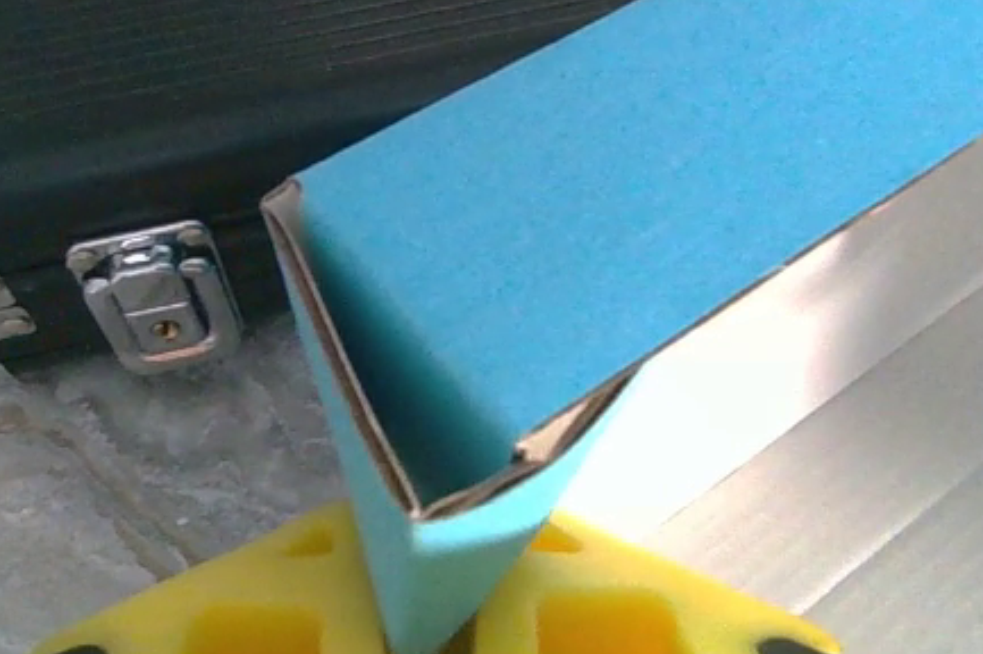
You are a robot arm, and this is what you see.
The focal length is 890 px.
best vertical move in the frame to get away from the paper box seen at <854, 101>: down
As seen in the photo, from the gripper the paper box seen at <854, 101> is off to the right.
